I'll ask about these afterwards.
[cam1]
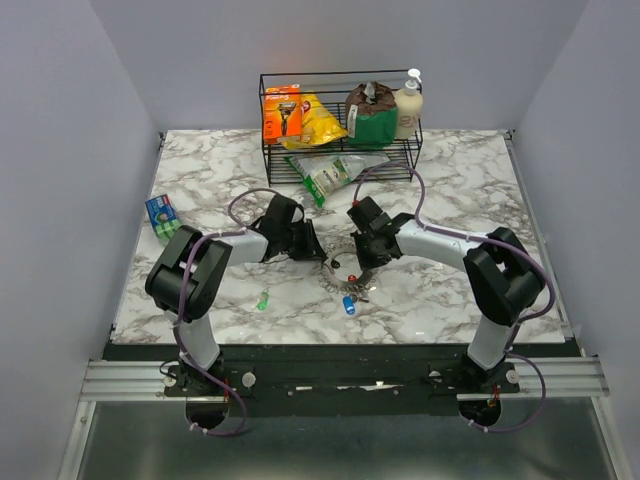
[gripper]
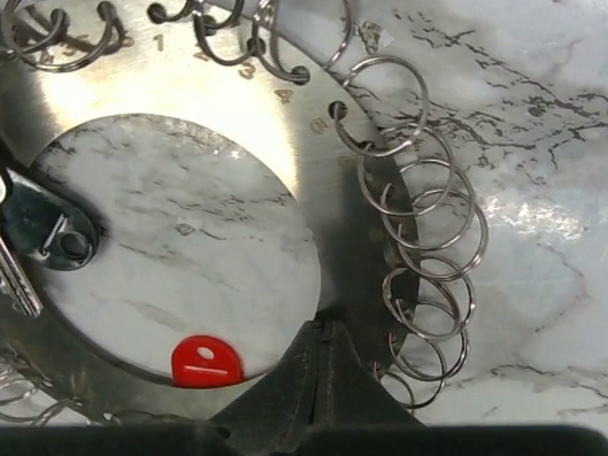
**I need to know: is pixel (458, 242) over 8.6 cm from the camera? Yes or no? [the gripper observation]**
yes

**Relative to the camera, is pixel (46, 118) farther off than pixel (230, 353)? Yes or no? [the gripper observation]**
no

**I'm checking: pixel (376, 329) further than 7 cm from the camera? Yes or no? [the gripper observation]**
yes

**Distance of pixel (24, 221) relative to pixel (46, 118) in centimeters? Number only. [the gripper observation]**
2.9

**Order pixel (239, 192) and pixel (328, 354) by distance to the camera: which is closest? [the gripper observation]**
pixel (328, 354)

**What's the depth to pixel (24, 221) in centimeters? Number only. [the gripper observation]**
14.7

